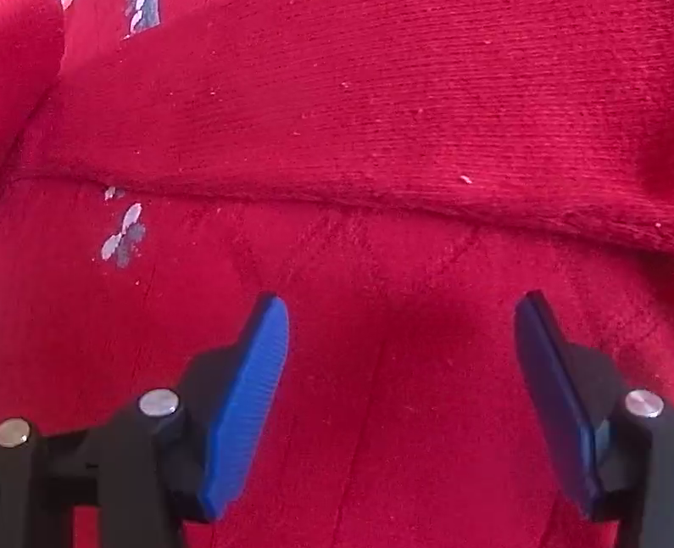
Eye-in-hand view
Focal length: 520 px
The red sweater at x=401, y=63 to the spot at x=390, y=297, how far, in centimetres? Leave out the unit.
8.0
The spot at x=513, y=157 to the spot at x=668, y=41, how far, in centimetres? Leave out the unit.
6.0
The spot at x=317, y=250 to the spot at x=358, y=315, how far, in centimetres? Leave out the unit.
2.7
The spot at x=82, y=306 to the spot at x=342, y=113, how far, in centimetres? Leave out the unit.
15.9
